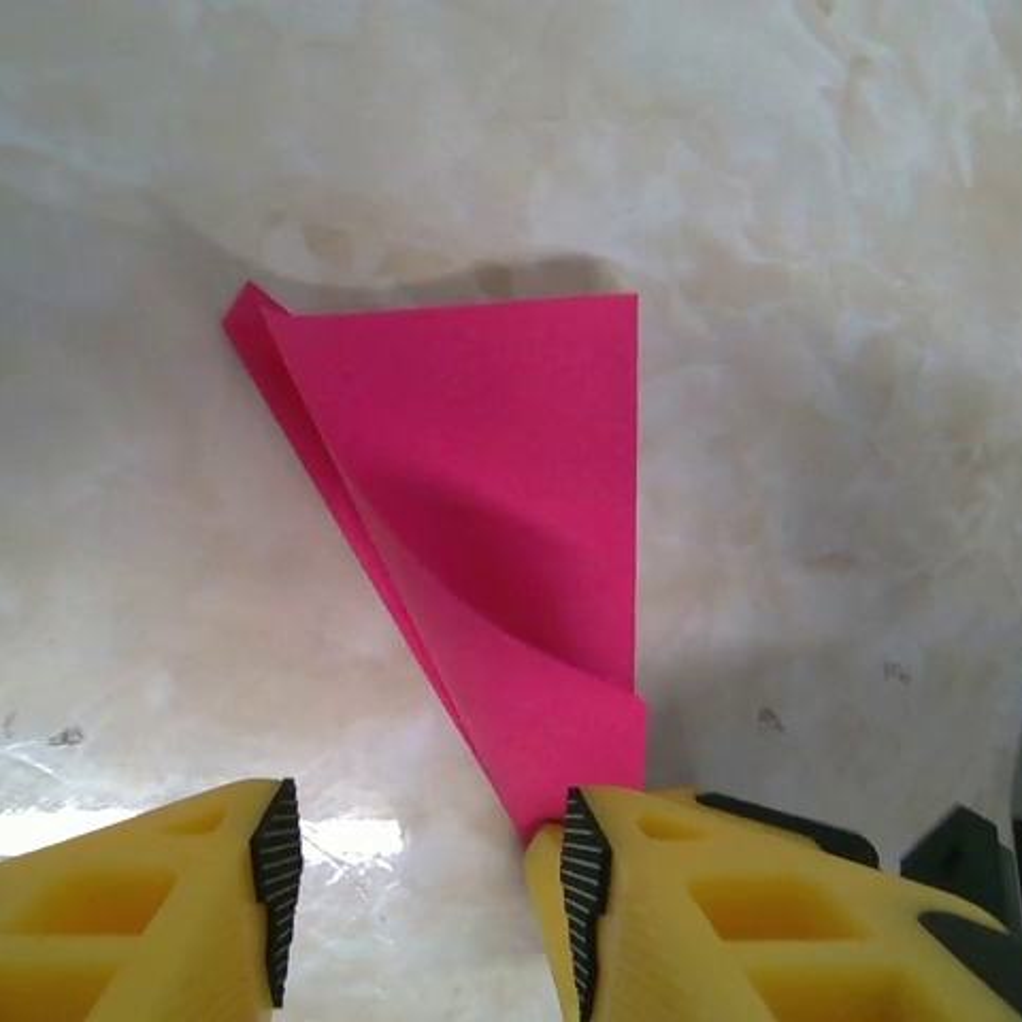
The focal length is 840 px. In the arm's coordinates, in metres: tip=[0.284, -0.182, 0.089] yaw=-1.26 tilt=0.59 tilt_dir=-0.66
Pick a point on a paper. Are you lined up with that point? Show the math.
Paper: at (505, 490)
Spot straight below the gripper: (239, 647)
Error right in the picture ≈ 0.054 m
Error up in the picture ≈ 0.029 m
Picture right, in the arm's axes = (cos(yaw), sin(yaw)) = (cos(-1.26), sin(-1.26)) = (0.306, -0.952)
Picture up, in the arm's axes = (-sin(yaw), cos(yaw)) = (0.952, 0.306)
Move = error right × picture right + error up × picture up = 0.054 × (0.306, -0.952) + 0.029 × (0.952, 0.306) = (0.044, -0.043) m
Goal = tip + move = (0.284, -0.182) + (0.044, -0.043) = (0.328, -0.225) m
Distance to move = √(0.044² + (-0.043)²) = 0.062 m
Lined up (within 0.02 m)? 0.062 ≥ 0.02, so no
